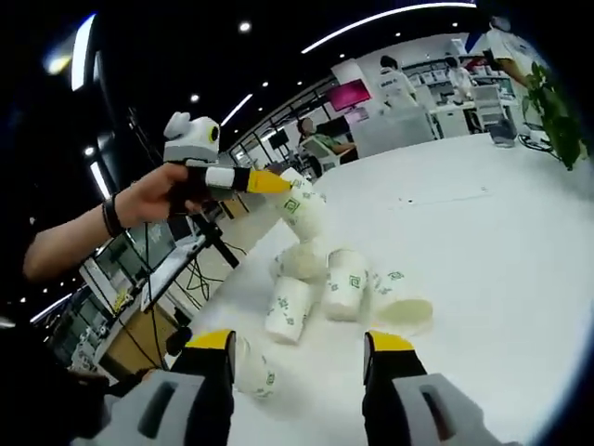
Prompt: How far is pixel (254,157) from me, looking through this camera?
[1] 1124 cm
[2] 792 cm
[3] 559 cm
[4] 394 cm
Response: [3]

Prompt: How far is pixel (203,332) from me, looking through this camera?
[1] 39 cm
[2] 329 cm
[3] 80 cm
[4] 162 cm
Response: [1]

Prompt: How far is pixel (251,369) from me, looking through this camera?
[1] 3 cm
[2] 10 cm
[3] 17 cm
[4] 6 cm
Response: [3]

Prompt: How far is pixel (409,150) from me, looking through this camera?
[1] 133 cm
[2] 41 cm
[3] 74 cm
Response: [3]

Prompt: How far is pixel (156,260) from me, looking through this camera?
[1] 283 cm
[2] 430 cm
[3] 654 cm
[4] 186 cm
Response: [2]

